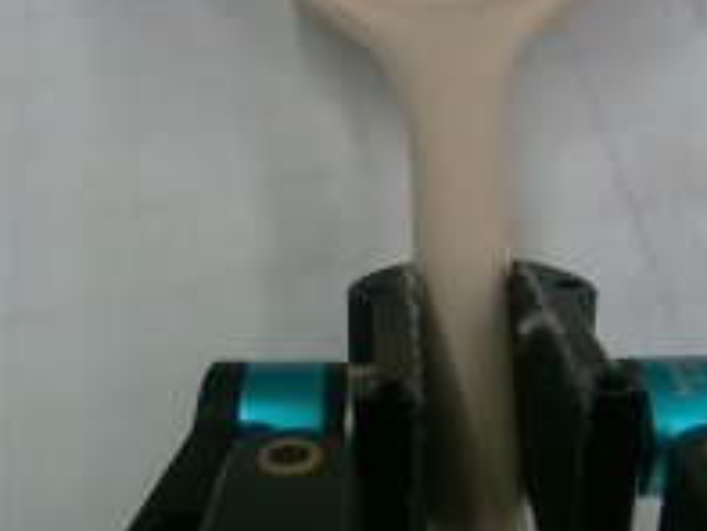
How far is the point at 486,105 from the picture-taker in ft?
0.397

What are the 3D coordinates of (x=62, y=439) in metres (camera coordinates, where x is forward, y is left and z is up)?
(0.137, 0.051, -0.031)

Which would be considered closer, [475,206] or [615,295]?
[475,206]

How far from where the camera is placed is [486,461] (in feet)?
0.295

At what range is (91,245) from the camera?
15.6 centimetres

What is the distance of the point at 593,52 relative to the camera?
167mm

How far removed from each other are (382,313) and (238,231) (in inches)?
2.77

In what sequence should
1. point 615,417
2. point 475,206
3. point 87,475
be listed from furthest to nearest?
point 87,475 → point 475,206 → point 615,417

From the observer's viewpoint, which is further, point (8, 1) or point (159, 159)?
point (8, 1)

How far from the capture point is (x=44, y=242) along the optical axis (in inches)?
6.20

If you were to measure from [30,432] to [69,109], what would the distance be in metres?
0.073

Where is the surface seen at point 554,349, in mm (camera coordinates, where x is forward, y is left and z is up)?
(82, -21, -9)

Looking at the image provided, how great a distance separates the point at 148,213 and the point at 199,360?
0.114ft

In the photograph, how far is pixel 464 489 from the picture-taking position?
8.8cm

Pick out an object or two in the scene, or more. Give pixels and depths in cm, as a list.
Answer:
- spatula handle (468,199): 10.9 cm

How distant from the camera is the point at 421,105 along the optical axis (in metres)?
0.122

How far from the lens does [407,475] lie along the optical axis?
0.075 m

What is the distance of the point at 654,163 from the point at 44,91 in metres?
0.131
